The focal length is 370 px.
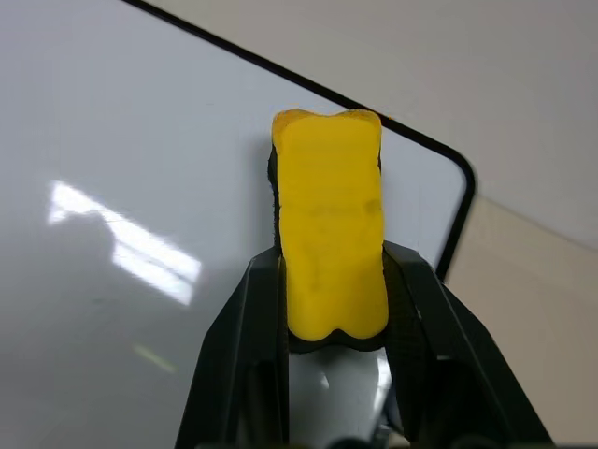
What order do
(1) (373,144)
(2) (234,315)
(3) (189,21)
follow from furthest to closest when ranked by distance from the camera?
(3) (189,21), (1) (373,144), (2) (234,315)

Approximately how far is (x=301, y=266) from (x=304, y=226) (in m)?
0.011

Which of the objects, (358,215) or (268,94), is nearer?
(358,215)

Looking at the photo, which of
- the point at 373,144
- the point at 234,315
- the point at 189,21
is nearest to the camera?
the point at 234,315

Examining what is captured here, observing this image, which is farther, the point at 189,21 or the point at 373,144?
the point at 189,21

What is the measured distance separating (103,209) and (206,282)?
1.64 inches

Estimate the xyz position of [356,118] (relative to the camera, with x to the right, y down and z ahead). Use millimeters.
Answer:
(19, -31, 109)

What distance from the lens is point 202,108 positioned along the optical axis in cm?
13.4

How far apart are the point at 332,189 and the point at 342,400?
6.0 centimetres

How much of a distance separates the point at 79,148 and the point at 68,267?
0.042 metres

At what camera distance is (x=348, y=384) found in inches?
4.17

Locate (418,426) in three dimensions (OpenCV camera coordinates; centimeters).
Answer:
(2.4, 4.0, 7.2)

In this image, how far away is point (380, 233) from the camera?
0.311 feet

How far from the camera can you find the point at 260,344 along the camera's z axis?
0.064 meters

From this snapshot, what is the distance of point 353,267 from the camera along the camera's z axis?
0.091 m

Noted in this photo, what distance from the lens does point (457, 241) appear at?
125 millimetres

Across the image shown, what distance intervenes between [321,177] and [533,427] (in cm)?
6.9

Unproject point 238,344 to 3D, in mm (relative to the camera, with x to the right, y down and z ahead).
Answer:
(-10, 21, 64)

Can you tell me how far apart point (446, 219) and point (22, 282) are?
0.446ft

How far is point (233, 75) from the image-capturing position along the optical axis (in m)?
0.140

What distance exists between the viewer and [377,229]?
0.095 m

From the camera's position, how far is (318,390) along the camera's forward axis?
105 millimetres

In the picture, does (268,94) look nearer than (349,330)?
No
